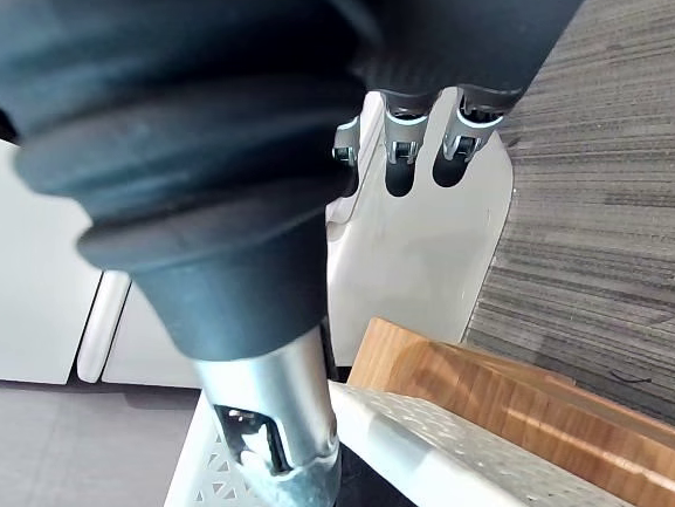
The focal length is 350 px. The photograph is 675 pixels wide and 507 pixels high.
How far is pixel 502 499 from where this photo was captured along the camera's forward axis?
0.107 m

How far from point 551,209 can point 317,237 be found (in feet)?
2.539

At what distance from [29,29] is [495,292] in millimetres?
769

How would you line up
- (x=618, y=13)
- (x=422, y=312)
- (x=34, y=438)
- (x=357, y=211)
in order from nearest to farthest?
(x=34, y=438) < (x=357, y=211) < (x=422, y=312) < (x=618, y=13)

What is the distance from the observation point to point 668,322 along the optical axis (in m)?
0.497

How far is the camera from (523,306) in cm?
67.5

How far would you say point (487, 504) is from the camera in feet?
0.357

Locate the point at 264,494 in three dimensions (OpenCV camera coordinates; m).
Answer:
(-0.016, 0.052, 0.072)

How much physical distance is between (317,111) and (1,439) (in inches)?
16.23

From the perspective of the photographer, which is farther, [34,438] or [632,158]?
[632,158]

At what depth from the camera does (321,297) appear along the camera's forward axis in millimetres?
61

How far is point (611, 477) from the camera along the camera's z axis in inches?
4.59

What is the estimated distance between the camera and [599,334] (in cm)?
56.1

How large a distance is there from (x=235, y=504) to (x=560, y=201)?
29.10 inches

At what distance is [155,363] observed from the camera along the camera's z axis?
346 mm

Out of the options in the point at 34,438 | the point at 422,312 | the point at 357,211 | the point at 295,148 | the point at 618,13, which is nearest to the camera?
the point at 295,148

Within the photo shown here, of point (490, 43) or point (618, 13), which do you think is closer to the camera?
point (490, 43)

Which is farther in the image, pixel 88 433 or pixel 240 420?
pixel 88 433

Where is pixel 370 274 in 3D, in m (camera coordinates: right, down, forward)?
(0.043, 0.028, 0.465)

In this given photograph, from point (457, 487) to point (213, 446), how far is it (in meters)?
0.121

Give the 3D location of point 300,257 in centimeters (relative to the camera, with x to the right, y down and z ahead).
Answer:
(-0.6, 0.1, 5.3)

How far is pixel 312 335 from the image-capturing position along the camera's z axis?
0.061m

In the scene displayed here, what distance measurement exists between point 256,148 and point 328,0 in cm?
1.7
